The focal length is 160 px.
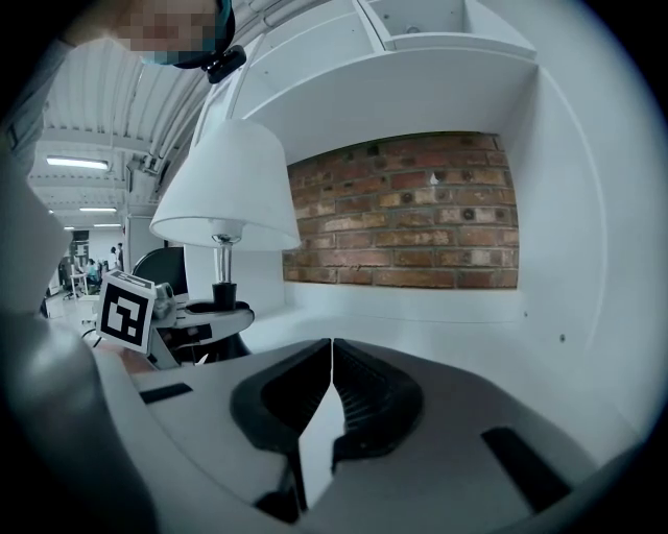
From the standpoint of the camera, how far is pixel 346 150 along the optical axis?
475 mm

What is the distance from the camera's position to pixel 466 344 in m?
0.233

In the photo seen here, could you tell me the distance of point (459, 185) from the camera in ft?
1.149

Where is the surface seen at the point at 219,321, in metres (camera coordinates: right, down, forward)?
(-0.139, 0.068, 0.158)

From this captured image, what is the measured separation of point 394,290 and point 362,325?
0.388ft

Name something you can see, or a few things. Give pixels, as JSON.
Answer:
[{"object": "lamp", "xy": [230, 189]}]

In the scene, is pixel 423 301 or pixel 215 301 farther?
pixel 423 301

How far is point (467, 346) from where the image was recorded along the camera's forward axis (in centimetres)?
22.6

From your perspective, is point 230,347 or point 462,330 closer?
point 230,347

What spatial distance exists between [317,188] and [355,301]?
1.344 feet

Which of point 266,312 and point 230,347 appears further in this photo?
point 266,312

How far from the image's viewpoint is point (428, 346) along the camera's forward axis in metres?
0.254

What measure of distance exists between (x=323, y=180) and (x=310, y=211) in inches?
4.62

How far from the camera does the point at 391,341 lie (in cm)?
29.1

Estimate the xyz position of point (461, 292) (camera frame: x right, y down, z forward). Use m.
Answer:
(0.301, 0.067, 0.316)

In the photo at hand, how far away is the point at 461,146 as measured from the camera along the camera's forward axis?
0.326m

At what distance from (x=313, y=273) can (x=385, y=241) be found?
27.4 centimetres

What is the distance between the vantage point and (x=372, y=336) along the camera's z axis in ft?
1.044
